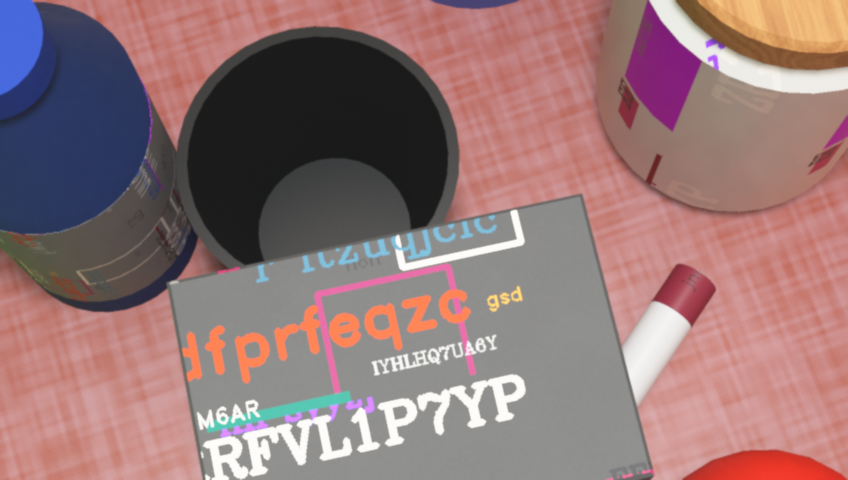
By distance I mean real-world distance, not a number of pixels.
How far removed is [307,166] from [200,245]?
0.135 ft

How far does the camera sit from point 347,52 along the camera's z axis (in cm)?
44.7

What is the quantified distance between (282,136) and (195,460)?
10.0 centimetres

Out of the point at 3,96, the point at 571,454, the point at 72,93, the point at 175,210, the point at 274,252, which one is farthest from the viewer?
the point at 274,252

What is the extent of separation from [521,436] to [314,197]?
0.196 meters

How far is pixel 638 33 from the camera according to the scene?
0.427m

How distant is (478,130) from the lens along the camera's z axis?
1.683ft

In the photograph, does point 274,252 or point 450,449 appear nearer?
point 450,449

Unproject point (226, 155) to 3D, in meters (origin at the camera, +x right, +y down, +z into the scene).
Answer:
(-0.056, -0.024, 0.463)

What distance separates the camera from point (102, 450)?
0.488 meters

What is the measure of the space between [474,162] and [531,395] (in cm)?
19.4

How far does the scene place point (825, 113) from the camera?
415 mm

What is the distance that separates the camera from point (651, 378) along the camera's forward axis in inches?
18.89

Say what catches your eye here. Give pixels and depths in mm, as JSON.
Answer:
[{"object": "cup", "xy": [314, 147], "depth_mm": 499}]

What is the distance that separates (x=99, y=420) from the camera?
0.490m

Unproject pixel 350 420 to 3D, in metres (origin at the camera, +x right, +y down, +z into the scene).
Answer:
(-0.015, 0.036, 0.324)

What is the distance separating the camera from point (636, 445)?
12.66 inches

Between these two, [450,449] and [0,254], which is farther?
[0,254]
